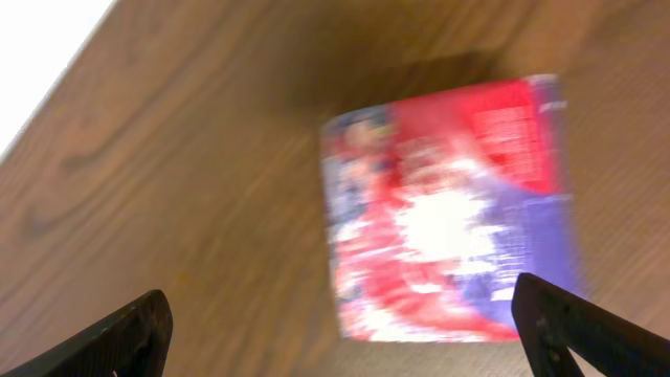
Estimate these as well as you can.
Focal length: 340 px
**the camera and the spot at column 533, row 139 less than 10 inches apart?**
yes

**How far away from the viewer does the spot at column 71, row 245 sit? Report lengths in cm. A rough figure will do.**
31 centimetres

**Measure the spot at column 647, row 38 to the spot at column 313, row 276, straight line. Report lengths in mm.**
263 millimetres

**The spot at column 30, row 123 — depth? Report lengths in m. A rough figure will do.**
0.33 metres

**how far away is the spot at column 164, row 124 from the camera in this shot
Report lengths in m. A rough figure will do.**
0.29 metres

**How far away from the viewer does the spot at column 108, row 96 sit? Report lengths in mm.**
310 millimetres

